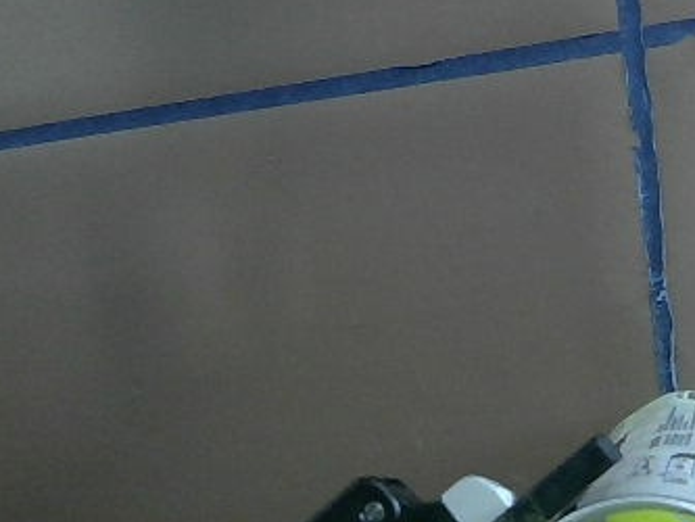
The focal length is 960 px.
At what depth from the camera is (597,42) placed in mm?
415

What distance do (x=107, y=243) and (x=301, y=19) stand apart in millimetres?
152

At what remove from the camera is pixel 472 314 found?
1.431 ft

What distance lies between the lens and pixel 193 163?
492 millimetres

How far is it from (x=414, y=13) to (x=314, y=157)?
0.084m

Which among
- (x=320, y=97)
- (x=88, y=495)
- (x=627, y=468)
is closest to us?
(x=627, y=468)

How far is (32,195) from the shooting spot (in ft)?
1.734

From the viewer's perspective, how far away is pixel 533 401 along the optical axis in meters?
0.425

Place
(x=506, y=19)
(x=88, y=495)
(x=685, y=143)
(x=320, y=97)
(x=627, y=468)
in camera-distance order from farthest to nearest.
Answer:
(x=88, y=495) → (x=320, y=97) → (x=506, y=19) → (x=685, y=143) → (x=627, y=468)

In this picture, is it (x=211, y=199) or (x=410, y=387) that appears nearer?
(x=410, y=387)

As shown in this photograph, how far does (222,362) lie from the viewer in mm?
485

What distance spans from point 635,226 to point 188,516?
25.9 cm

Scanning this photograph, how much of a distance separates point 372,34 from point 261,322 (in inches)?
5.85

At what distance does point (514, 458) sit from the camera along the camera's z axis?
428 mm

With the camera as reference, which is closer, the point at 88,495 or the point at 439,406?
the point at 439,406

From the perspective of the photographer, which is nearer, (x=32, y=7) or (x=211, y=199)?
(x=211, y=199)

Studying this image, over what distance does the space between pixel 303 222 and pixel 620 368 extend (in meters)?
0.164

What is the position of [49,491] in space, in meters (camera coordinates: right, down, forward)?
(-0.152, 0.118, 0.521)

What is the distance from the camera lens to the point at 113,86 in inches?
20.10

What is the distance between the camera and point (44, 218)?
525 mm

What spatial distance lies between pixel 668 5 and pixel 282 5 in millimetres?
185

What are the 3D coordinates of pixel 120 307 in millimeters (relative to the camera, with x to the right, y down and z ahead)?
(-115, 23, 507)

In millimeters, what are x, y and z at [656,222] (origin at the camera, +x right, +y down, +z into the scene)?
(133, -16, 405)
